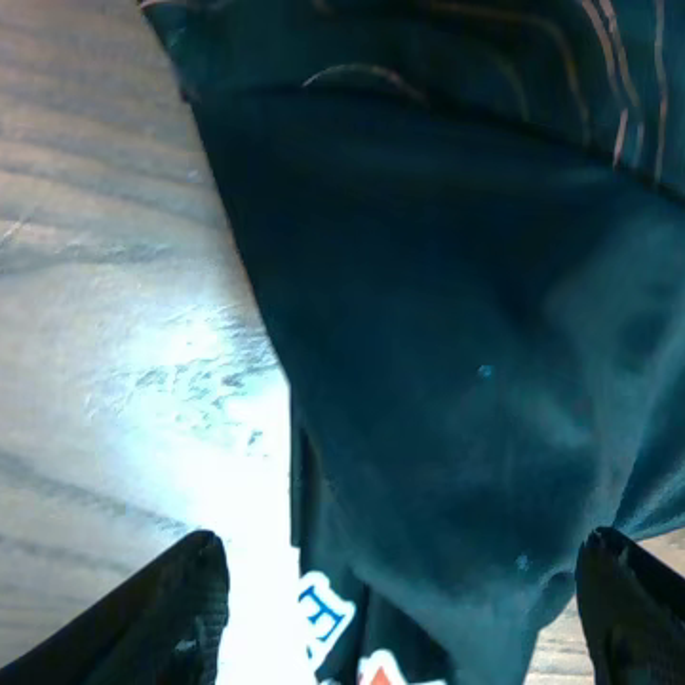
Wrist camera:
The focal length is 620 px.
Question: Before grasping the black fabric at (x=617, y=219), what lateral and vertical alignment move is needed?
Answer: 0.049 metres to the right and 0.036 metres up

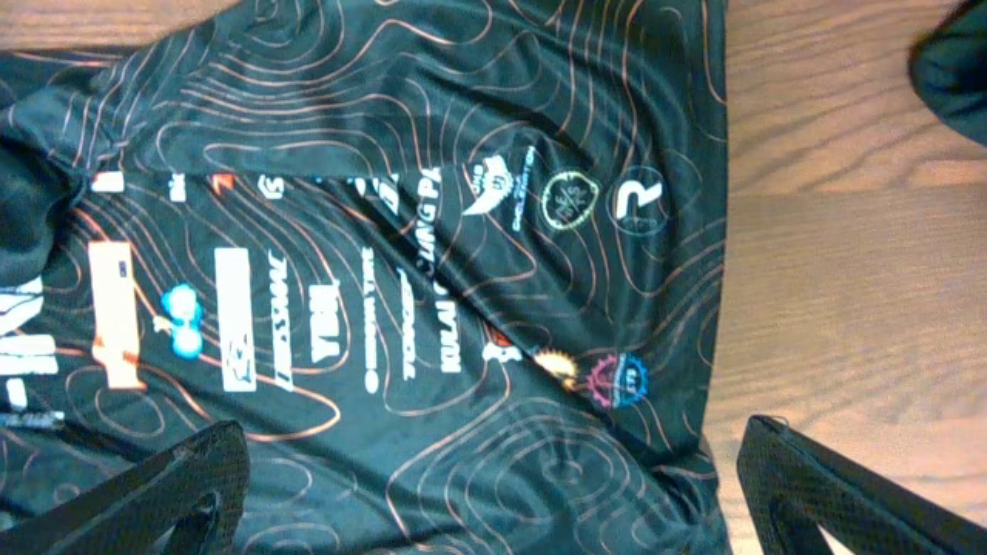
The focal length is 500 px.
Question: Before grasping the black fabric at (x=950, y=53), what lateral and vertical alignment move is needed?
Answer: 0.296 metres to the right and 0.068 metres up

